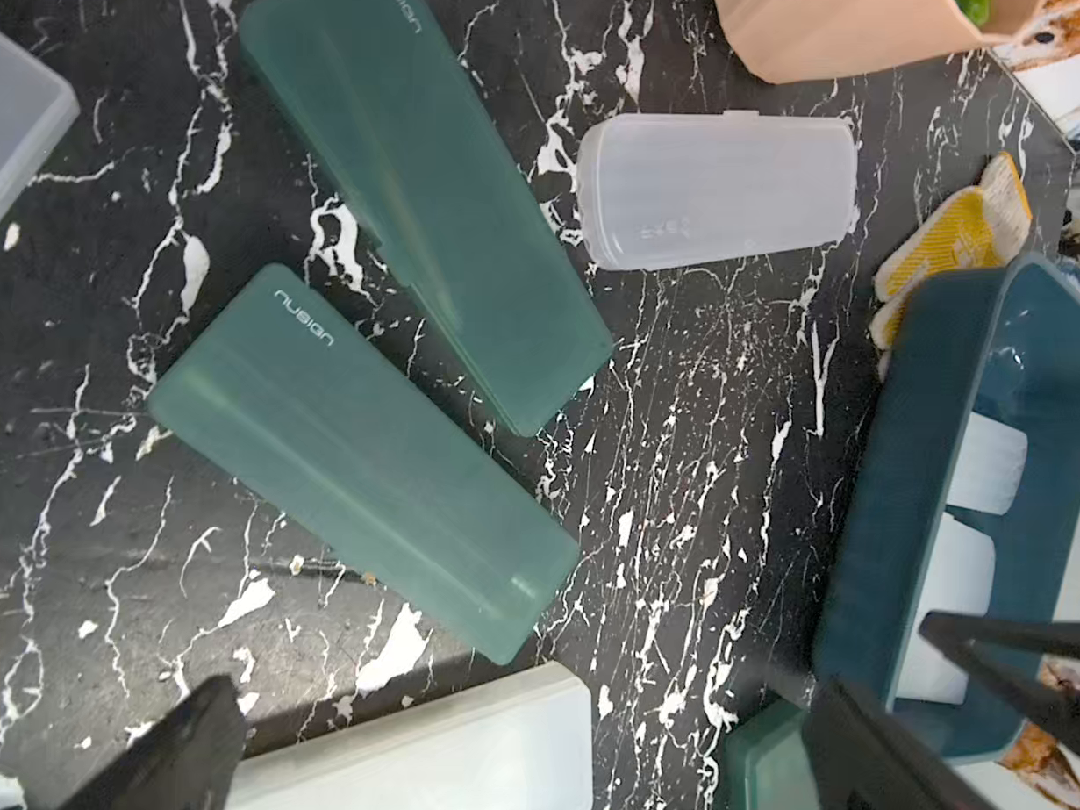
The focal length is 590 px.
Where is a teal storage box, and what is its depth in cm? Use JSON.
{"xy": [340, 38], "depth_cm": 22.0}
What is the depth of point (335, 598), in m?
0.266
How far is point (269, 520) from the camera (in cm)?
24.8
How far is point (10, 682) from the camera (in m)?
0.210
